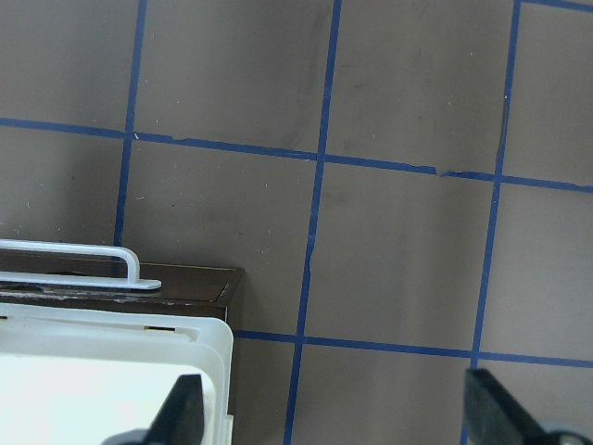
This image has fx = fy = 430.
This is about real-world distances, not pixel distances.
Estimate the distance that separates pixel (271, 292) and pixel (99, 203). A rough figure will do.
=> 245 millimeters
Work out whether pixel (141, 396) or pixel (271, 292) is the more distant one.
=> Pixel (271, 292)
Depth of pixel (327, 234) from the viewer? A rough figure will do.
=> 559 millimeters
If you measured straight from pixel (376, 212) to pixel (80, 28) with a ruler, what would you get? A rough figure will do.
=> 437 millimeters
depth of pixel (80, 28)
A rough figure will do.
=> 530 millimeters
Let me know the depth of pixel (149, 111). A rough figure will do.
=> 540 millimeters
